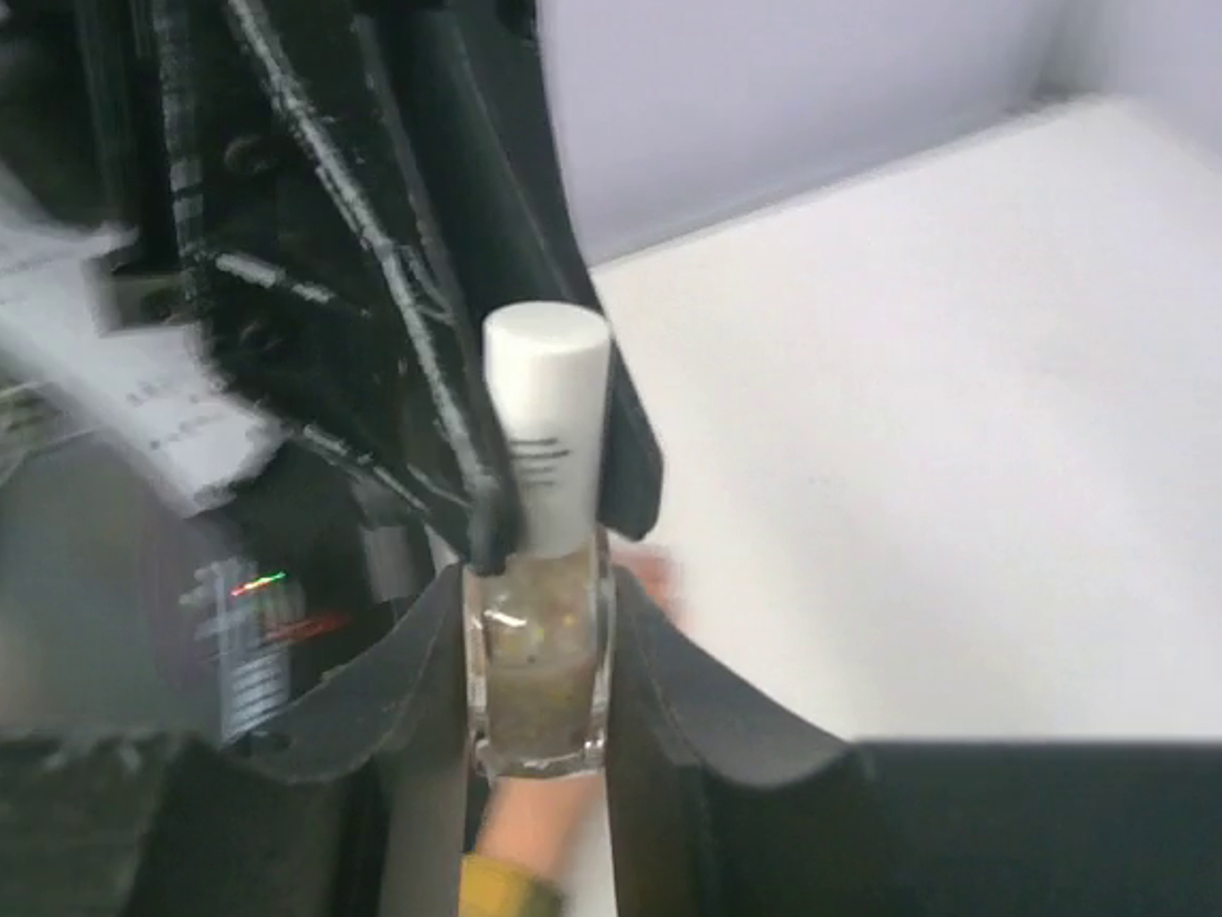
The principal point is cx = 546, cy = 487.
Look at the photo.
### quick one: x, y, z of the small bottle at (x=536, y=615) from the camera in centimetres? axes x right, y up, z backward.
(-0.1, -1.7, -11.1)

